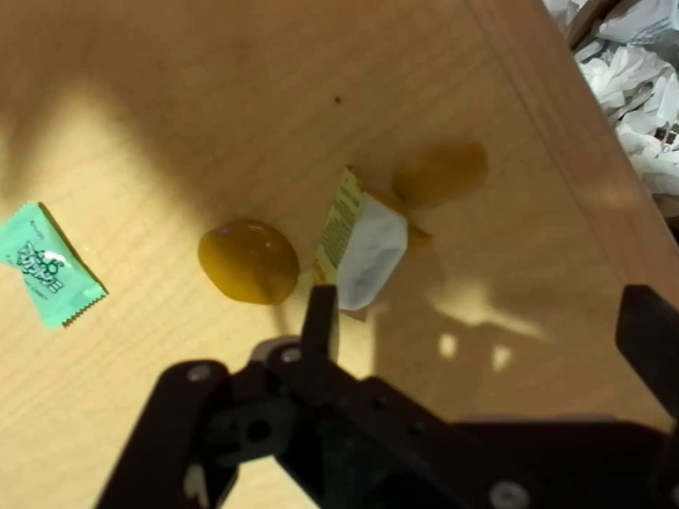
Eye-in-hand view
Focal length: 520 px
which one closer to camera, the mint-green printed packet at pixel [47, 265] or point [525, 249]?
point [525, 249]

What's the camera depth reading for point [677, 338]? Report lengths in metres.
0.123 m

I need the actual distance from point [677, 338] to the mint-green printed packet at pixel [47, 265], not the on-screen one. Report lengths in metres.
0.269 m

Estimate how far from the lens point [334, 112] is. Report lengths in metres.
0.214 m

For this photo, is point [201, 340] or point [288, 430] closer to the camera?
point [288, 430]

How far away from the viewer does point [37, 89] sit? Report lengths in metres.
0.262 m

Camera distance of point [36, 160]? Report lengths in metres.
0.270 m

